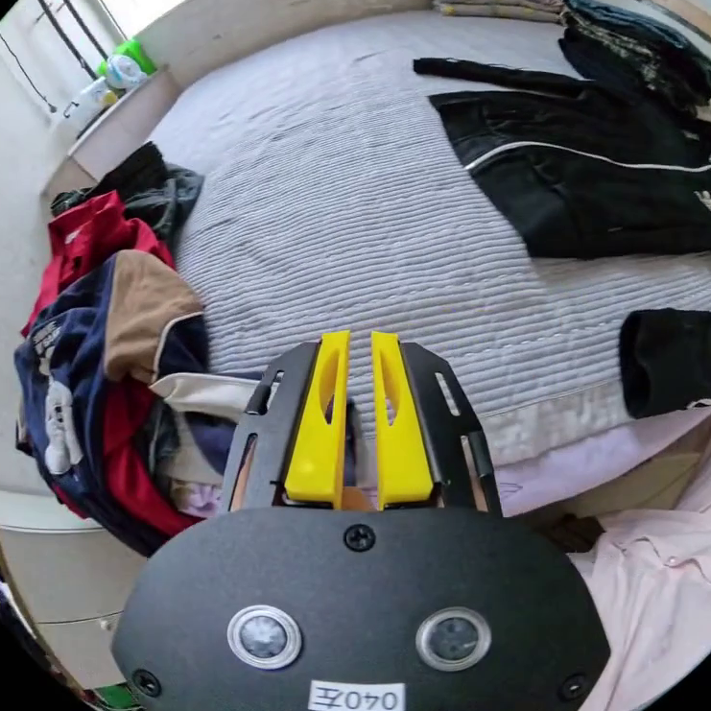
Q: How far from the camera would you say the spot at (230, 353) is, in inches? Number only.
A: 12.1
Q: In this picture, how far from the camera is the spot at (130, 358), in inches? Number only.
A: 9.2
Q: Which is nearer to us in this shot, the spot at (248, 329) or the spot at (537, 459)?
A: spot at (537, 459)
